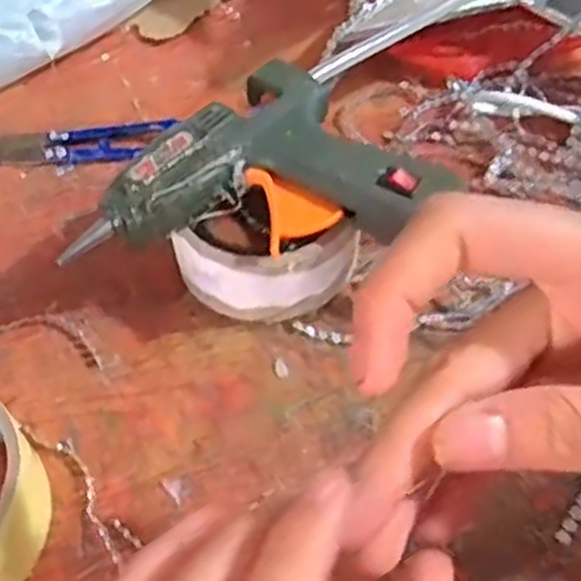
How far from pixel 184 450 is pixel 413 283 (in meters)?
0.18

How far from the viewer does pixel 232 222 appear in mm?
387

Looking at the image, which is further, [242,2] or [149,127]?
[242,2]

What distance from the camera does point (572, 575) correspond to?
28.5cm

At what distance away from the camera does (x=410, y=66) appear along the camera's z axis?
0.45m

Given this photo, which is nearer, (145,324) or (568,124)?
(145,324)

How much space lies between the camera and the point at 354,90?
444 mm

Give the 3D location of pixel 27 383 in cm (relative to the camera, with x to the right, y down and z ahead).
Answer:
(-11.7, 4.1, 33.2)

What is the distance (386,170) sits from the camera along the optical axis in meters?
0.31

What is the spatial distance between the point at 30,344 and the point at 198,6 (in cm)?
26.3

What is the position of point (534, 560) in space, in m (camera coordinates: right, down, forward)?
(0.083, 0.094, 0.286)

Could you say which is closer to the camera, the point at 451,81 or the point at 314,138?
the point at 314,138

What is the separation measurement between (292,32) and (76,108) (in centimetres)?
13.9

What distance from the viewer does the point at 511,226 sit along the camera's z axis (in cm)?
16.7

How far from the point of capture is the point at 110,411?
12.79 inches

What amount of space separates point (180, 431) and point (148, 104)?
208mm

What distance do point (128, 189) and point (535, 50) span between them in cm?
24.3

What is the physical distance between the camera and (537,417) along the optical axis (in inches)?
6.53

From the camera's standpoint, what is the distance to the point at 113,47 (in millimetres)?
478

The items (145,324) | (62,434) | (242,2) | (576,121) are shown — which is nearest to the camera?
(62,434)

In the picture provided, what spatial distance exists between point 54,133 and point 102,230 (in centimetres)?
13.9

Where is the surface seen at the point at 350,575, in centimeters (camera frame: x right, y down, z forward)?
(1.2, 6.3, 17.4)

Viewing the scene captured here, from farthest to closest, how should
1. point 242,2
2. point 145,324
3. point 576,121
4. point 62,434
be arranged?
point 242,2, point 576,121, point 145,324, point 62,434
